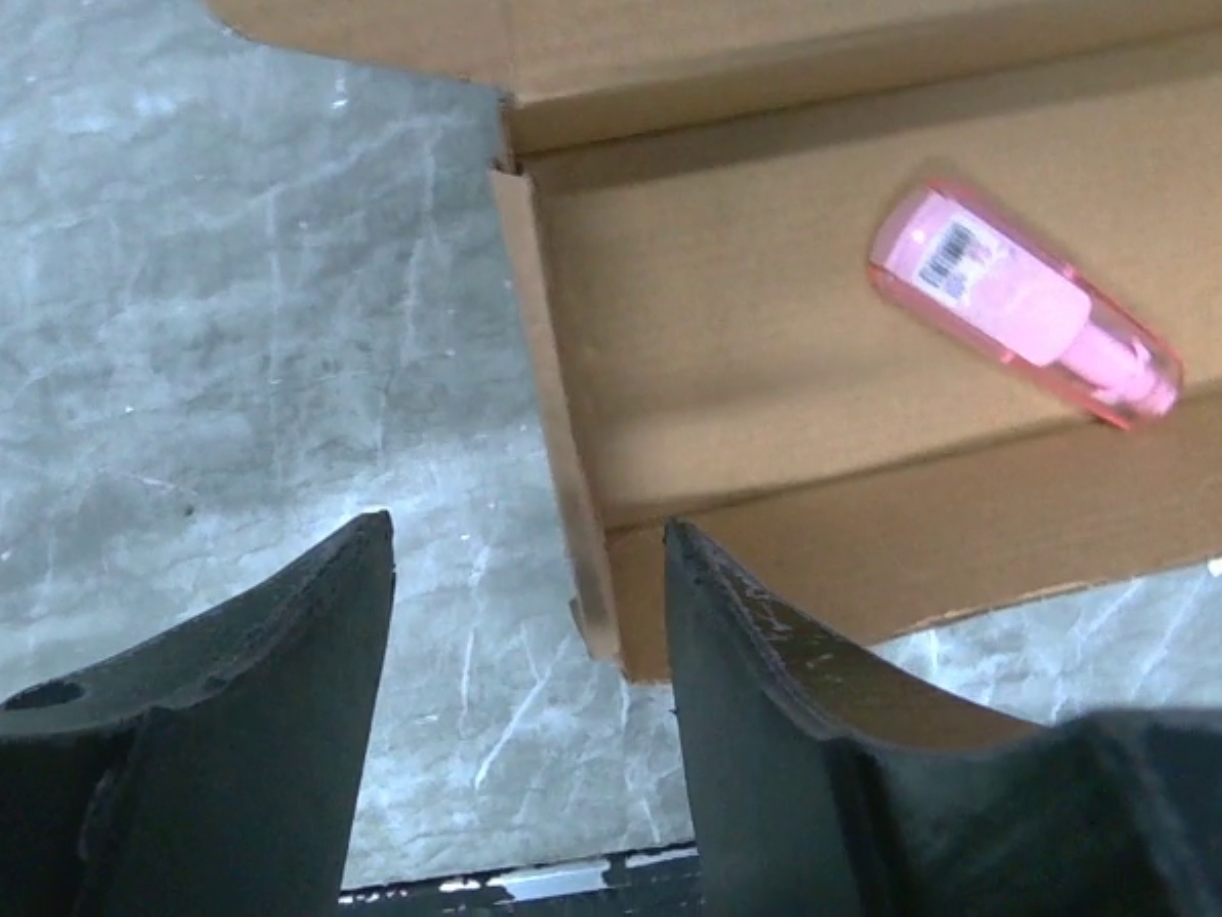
How wide is the pink translucent tube seen at (x=960, y=265) where the fingers would close on it in millimetres? No need to be exact.
24
Farther one, the pink translucent tube seen at (x=960, y=265) or the box seen at (x=743, y=74)?
pink translucent tube
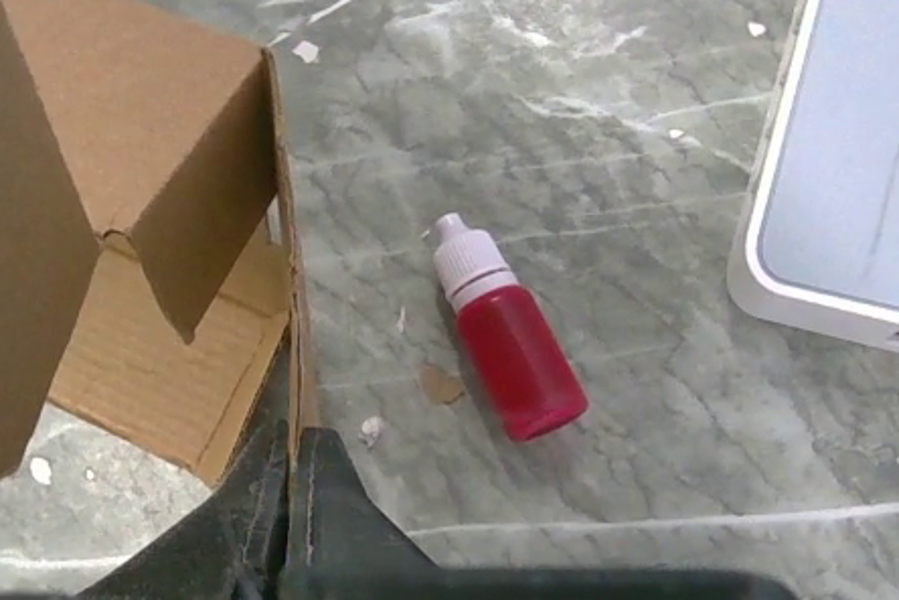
How wide is the small red dropper bottle seen at (x=513, y=349) where the fingers would close on it in millimetres? No need to be exact.
20
